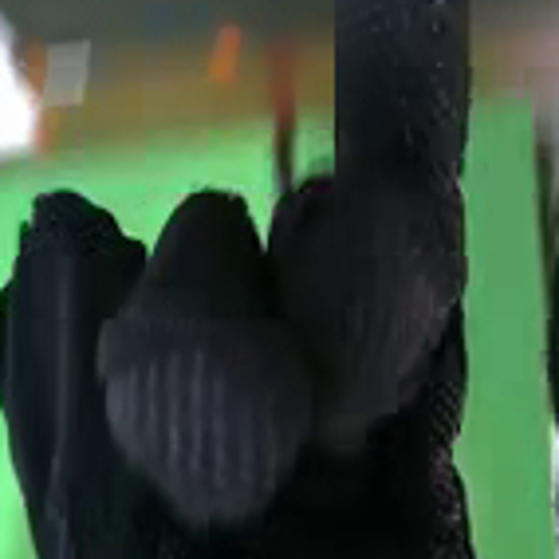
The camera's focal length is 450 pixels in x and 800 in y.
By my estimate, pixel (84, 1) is 0.212 m from the camera.
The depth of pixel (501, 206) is 1.235 m.
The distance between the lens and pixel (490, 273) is 1.224 m.
